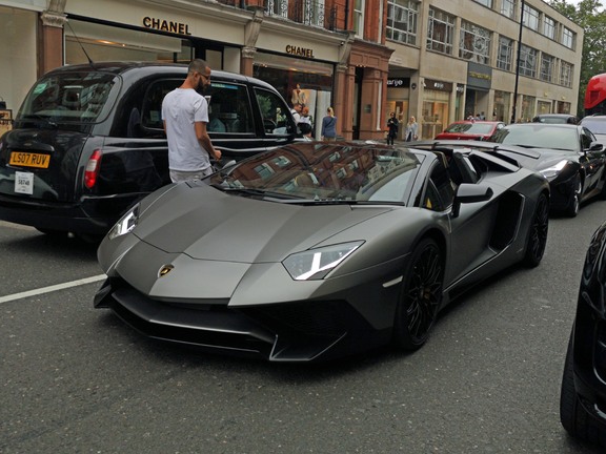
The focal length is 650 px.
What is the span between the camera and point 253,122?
7.64m

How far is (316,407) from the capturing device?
3.18 m

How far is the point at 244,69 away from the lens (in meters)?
22.5

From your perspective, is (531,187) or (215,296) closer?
(215,296)

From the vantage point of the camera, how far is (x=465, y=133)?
1948 cm

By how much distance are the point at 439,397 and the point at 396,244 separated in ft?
2.86

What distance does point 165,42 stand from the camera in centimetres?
1956

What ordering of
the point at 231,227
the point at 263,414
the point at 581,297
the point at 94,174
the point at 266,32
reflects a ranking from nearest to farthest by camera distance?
the point at 581,297, the point at 263,414, the point at 231,227, the point at 94,174, the point at 266,32

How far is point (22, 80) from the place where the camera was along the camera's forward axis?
1583cm

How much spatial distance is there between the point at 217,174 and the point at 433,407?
2543 mm

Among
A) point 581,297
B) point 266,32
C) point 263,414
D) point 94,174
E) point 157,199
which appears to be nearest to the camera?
point 581,297

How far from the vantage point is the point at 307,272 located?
335 centimetres

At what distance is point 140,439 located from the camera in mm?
2804

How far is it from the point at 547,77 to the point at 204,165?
65.3 meters

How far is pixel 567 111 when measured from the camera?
74.3 metres

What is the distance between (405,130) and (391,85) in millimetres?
3418

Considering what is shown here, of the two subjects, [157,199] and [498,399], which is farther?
[157,199]

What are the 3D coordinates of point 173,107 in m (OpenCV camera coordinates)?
(-1.22, -1.12, 6.10)

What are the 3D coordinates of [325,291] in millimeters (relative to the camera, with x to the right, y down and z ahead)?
(115, 328, 3272)

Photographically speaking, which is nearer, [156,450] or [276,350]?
[156,450]

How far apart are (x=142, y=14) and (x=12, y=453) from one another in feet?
57.8

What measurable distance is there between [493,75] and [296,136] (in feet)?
148

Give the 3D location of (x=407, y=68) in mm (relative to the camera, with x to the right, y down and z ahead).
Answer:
(6106, -9235, 37661)
